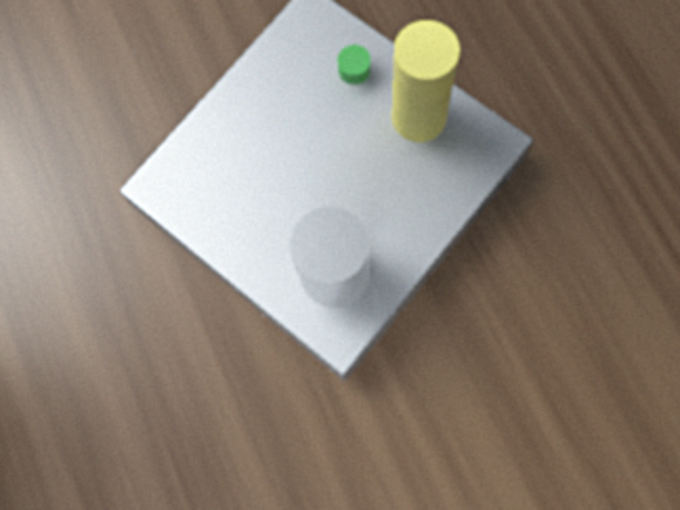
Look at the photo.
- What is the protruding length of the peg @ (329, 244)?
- 3.7 cm
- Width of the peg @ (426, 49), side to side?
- 1.9 cm
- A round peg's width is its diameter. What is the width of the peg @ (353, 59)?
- 1.1 cm
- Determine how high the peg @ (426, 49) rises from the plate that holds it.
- 5.0 cm
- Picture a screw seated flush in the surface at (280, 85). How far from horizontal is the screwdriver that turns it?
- 90°
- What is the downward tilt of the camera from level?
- 76°
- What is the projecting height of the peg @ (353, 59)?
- 0.8 cm
